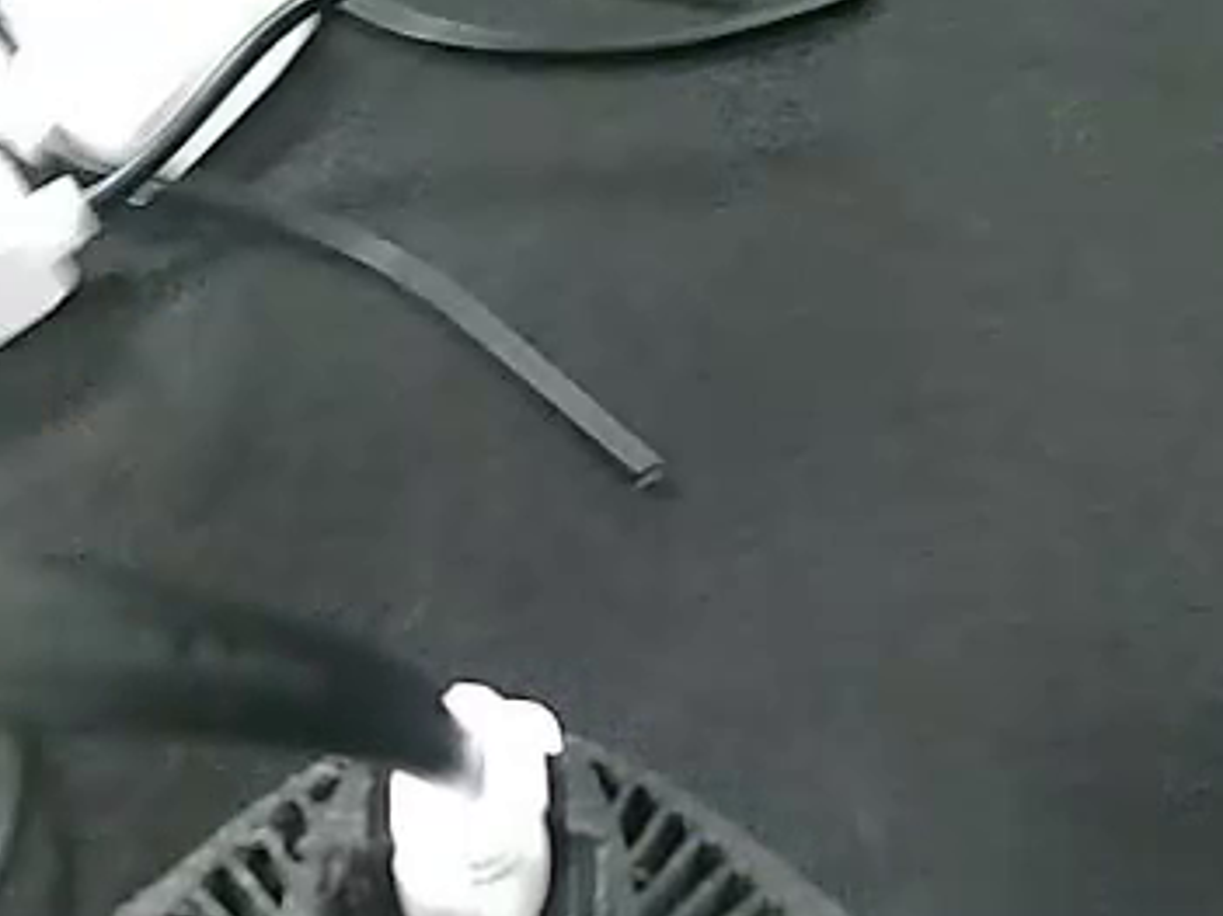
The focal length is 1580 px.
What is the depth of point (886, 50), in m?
0.294
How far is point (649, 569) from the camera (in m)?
0.256
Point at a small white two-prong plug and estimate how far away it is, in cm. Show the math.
Pixel: (479, 858)
Edges: (391, 853), (552, 853)
Size in pixels = 552 - 391 = 161 px
Physical size: about 1.3 cm
Distance from the camera = focal length * physical size / size in pixels = 1580 * 1.3 / 161 = 12.8 cm
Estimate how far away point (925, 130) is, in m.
0.286
